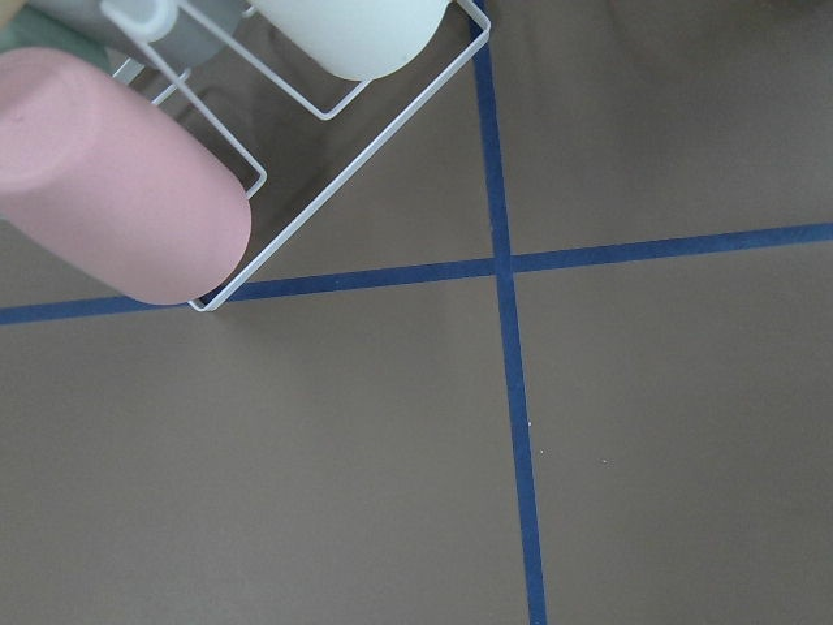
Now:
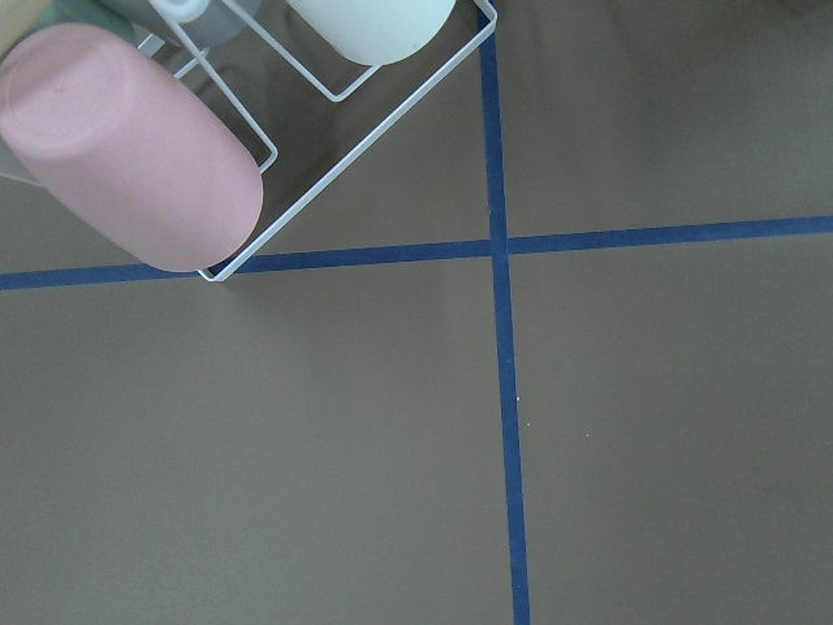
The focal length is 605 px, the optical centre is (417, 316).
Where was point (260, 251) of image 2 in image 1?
[252, 279]
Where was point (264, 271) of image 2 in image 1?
[257, 299]
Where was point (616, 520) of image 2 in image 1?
[638, 551]
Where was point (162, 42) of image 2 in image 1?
[140, 67]
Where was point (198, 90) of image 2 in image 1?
[178, 116]
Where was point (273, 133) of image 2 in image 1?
[261, 155]
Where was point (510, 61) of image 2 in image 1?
[507, 71]
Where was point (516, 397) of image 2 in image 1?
[526, 424]
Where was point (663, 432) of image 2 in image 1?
[685, 456]
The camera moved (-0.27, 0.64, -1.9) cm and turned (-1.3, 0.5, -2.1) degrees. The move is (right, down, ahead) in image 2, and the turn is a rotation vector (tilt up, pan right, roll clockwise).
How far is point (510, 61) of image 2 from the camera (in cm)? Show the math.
In image 1: (507, 71)
Lens distortion: small
Without the rotation = (507, 71) rotated by (1.3, -0.5, 2.1) degrees = (512, 59)
Parallax in x = 512 - 510 = 2 px, too small to triangulate
Estimated depth ≈ 35.2 cm
